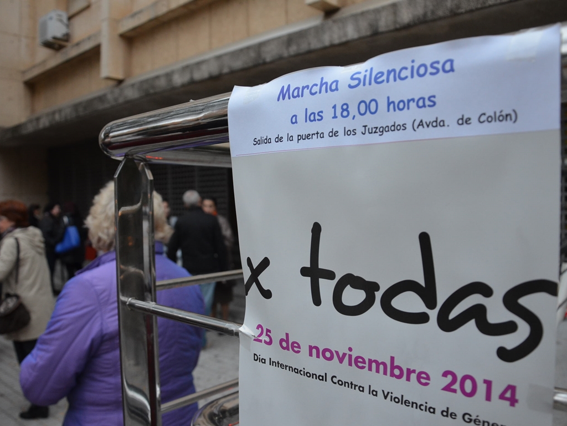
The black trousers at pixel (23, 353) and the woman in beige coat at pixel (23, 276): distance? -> 0.53 m
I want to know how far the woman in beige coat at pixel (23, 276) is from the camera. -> 4.13 m
